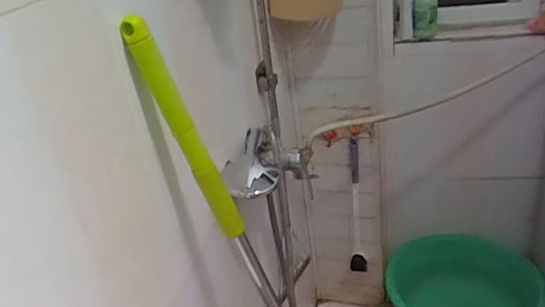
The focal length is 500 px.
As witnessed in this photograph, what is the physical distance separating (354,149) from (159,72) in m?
0.987

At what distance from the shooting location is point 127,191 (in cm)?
63.5

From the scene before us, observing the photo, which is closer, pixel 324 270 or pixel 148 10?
pixel 148 10

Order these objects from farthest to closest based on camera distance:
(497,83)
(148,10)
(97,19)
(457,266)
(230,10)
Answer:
(457,266)
(497,83)
(230,10)
(148,10)
(97,19)

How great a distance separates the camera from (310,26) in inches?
47.33

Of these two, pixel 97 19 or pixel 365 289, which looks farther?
pixel 365 289

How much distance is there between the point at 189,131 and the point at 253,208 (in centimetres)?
52.8

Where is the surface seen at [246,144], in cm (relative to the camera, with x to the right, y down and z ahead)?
(-5.6, -2.0, 108.2)

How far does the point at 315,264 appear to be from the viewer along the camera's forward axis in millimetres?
1600

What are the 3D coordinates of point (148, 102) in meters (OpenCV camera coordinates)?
(-0.164, -0.068, 0.659)

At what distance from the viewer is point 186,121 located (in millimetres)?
645

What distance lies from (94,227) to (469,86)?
3.450 ft

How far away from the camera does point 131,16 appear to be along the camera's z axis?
0.595 meters

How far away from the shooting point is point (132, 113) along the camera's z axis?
24.30 inches

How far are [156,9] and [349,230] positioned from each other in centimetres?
104.6

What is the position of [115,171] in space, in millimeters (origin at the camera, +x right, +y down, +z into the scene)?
(-192, 22, 608)

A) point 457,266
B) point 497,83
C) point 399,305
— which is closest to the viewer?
point 497,83

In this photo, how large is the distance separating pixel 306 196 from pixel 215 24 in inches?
31.50

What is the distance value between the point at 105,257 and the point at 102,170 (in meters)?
0.113

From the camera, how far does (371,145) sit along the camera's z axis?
1.501 metres

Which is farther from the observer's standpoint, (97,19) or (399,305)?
(399,305)

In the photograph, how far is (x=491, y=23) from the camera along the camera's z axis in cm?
144.5

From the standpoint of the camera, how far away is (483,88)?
1327 mm
